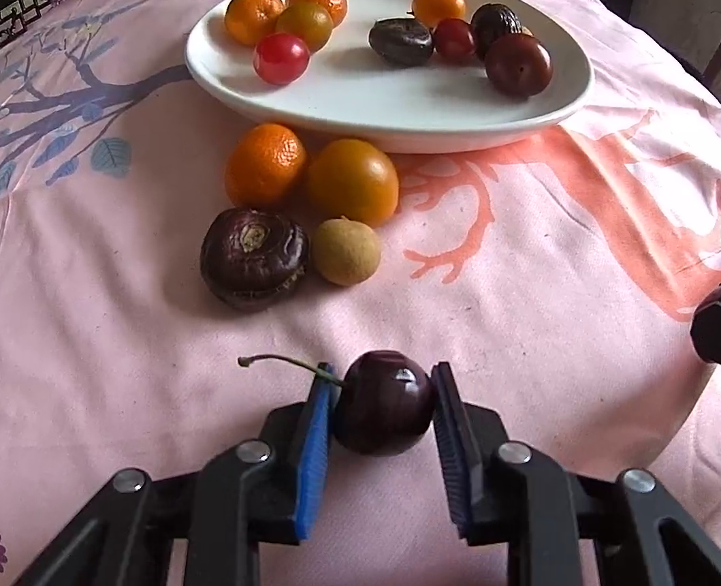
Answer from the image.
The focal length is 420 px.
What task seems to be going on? The gripper seems to be picking up or moving a cherry, perhaps as part of sorting small fruits.
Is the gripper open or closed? Closed around an object
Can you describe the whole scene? A black gripper holds a dark cherry with a green stem above a pink cloth printed with branch-like patterns. Just beyond it on the cloth are a small orange citrus fruit, a smooth orange-brown round fruit, a small tan round fruit and a dark purple-brown round item. Further back is a white plate with more small fruits in orange, red and dark colours.
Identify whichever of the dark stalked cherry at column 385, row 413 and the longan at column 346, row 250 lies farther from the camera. the longan
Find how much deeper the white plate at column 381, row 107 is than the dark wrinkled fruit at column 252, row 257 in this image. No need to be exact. 67 millimetres
